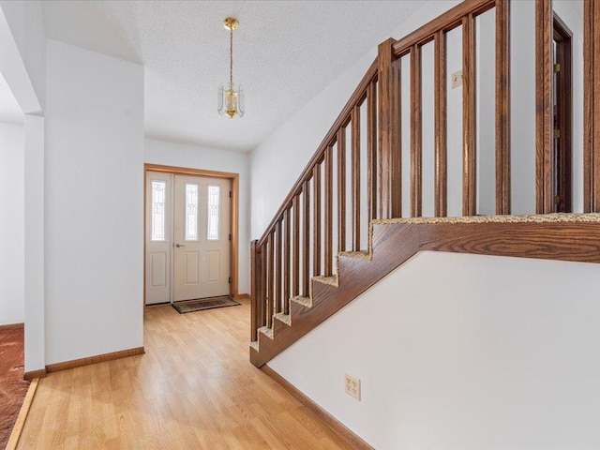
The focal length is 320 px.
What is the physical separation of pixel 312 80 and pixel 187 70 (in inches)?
45.4

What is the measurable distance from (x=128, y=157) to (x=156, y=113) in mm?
1284

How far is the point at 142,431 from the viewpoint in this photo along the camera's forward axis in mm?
1784

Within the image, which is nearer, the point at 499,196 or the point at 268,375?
the point at 499,196

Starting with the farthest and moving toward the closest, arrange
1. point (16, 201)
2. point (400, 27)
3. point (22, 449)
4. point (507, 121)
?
point (16, 201)
point (400, 27)
point (22, 449)
point (507, 121)

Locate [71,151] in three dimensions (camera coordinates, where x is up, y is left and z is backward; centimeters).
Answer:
(59, 182, -254)

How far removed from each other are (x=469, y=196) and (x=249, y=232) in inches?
173

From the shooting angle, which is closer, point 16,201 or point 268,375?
point 268,375

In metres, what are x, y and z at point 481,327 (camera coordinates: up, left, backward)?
(-0.36, -0.63, -1.11)

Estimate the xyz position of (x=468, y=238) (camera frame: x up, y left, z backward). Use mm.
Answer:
(-46, -573, -1087)

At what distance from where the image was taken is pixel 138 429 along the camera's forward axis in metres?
1.80

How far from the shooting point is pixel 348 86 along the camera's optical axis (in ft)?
9.60

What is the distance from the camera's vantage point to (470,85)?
1130mm

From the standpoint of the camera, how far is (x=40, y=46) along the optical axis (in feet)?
7.39

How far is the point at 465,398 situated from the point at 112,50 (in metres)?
3.30

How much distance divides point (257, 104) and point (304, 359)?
109 inches

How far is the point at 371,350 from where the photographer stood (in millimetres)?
1542

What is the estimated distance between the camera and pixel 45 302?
243 cm

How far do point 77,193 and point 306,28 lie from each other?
2.19 meters

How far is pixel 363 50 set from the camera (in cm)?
263

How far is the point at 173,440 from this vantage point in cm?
172

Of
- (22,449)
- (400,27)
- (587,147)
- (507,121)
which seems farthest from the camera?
(400,27)

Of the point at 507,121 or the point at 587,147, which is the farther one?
the point at 507,121
